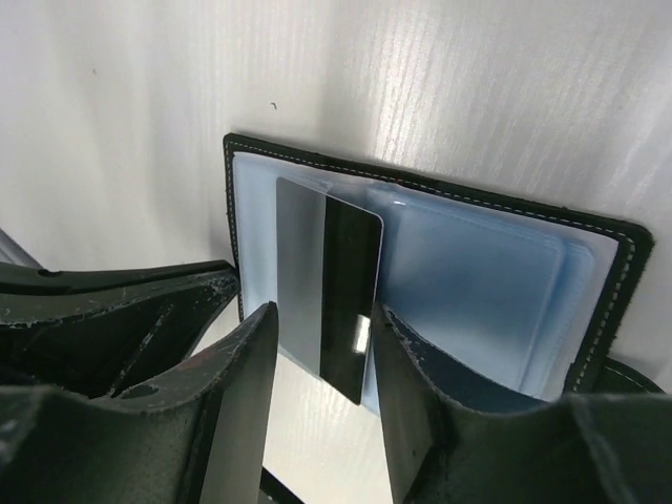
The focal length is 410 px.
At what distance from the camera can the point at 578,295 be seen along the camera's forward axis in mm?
114

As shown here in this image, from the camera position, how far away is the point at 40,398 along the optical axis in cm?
3.3

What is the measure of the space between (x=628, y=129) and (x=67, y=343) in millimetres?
197

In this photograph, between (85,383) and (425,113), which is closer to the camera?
(425,113)

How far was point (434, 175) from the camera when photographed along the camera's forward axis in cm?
13.2

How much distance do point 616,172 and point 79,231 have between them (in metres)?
0.357

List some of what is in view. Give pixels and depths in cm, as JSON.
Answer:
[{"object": "dark credit card", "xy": [326, 273], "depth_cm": 16.5}]

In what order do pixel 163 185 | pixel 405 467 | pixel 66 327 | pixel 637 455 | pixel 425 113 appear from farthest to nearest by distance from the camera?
1. pixel 163 185
2. pixel 66 327
3. pixel 425 113
4. pixel 405 467
5. pixel 637 455

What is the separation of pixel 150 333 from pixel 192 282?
2.9 centimetres

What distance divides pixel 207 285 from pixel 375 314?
0.091 meters

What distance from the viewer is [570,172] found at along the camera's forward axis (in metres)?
0.108

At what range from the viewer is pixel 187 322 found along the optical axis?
19.5 cm

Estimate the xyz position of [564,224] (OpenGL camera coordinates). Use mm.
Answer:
(62, 9, -111)

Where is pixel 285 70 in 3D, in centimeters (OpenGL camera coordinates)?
(-1.9, 6.9, -15.3)

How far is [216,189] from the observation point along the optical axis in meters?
0.201

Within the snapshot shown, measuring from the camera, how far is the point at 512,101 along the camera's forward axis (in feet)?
0.363

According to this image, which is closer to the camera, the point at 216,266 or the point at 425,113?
the point at 425,113

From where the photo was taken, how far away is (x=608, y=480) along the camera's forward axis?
3.1 centimetres
